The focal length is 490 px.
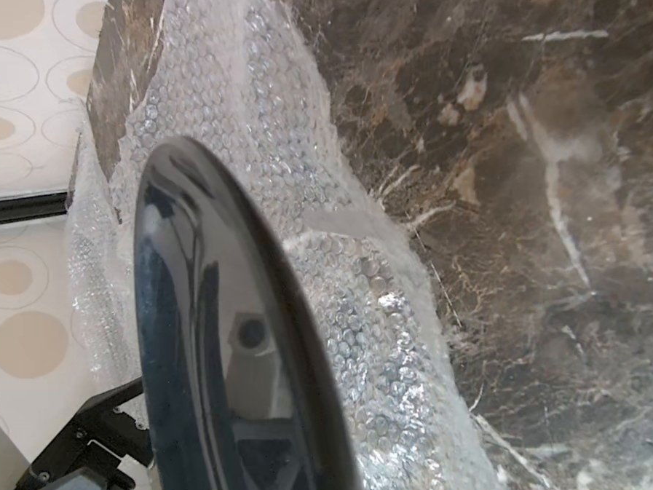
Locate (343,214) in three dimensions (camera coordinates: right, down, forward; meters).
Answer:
(0.011, -0.016, 0.276)

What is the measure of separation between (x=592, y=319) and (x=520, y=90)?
3.27 inches

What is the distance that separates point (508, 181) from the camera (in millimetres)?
190

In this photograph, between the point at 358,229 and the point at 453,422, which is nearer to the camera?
the point at 453,422

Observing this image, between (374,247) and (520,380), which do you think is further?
(374,247)

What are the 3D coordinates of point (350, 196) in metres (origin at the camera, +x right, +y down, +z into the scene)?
(0.014, -0.025, 0.269)

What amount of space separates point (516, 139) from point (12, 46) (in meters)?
0.61

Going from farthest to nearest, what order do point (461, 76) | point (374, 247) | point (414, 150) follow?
point (374, 247) > point (414, 150) > point (461, 76)

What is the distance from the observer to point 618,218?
159 millimetres

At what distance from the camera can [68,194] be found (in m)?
0.86

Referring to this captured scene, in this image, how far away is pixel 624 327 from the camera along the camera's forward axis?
0.536 ft

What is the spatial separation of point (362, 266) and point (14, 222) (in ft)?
2.73

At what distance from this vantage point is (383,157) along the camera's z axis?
0.24 metres

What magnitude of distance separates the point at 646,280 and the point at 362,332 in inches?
6.22

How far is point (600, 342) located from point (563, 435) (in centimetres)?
4.4

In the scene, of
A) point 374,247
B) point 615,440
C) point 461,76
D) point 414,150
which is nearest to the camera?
point 615,440

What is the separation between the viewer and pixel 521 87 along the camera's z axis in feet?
0.59

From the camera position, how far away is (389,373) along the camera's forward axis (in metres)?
0.27

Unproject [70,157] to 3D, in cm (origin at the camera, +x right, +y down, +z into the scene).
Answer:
(-41.5, -13.2, 83.7)

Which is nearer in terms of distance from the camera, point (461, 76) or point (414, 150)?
point (461, 76)

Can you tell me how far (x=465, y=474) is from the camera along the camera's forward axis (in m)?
0.23

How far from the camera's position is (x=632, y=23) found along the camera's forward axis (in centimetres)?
14.6

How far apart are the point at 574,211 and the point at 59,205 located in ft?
3.07
